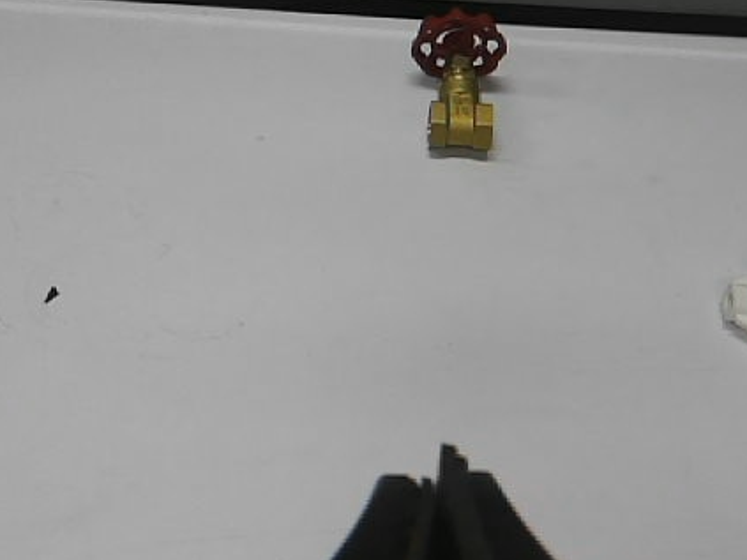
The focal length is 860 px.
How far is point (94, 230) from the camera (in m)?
0.416
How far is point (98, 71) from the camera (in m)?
0.486
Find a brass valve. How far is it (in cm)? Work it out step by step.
Location: (460, 48)
Endpoints: (455, 144), (460, 8)
Apparent size = sqrt((460 - 455)^2 + (144 - 8)^2) = 136 px
Real size ≈ 7.5 cm
Distance = focal length * real size / apparent size = 860 * 7.5 / 136 = 47.4 cm
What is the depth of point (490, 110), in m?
0.454
